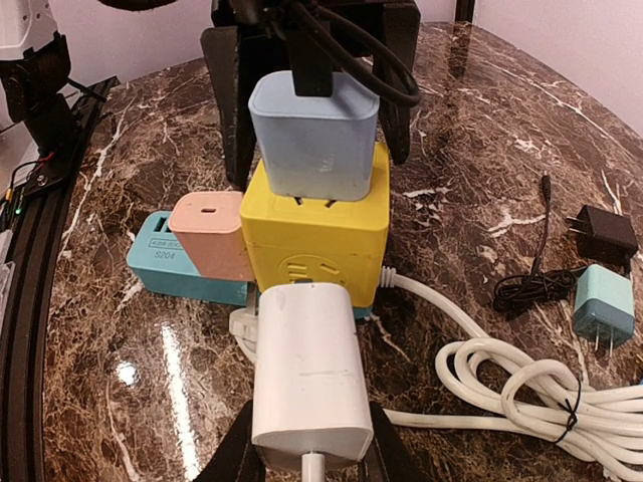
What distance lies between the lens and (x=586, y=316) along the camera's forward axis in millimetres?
162

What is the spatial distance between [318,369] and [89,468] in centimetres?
18.6

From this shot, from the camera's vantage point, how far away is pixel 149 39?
1.585 feet

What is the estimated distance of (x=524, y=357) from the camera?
14.6 cm

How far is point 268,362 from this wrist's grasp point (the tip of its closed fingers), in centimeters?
3.1

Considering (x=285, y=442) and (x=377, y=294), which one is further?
(x=377, y=294)

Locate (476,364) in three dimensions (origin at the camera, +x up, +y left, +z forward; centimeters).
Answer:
(-6.4, -8.7, 15.9)

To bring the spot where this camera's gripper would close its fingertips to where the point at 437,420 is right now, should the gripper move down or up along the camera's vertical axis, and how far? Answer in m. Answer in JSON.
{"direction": "down", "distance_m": 0.041}

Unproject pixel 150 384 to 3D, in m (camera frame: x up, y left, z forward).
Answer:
(-0.086, 0.098, 0.181)

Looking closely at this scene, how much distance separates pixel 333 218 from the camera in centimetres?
12.7

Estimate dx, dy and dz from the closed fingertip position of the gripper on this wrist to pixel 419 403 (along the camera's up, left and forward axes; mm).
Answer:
(-35, -58, 72)

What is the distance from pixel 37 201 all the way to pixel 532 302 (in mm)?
476

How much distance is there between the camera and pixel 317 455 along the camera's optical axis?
0.071 meters

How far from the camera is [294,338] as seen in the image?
79mm

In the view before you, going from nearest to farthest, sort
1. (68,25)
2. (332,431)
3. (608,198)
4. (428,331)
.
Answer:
(332,431) → (428,331) → (608,198) → (68,25)

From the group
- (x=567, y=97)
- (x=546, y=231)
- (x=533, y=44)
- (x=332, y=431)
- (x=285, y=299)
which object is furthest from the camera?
(x=533, y=44)

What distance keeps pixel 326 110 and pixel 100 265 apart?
8.98 inches

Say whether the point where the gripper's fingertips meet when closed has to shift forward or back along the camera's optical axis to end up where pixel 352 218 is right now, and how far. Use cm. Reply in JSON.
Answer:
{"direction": "forward", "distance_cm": 3.4}

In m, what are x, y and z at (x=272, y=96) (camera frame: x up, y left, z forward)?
(0.048, 0.013, 0.107)

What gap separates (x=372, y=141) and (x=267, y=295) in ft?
0.200

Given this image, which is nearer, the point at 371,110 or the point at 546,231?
the point at 371,110

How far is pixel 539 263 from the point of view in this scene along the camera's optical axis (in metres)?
0.202

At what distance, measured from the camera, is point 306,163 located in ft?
0.389

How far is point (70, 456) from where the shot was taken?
14.8 cm

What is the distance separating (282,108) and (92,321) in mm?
206

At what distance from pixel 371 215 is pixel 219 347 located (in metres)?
0.126

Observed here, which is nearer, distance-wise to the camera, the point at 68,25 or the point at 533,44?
the point at 68,25
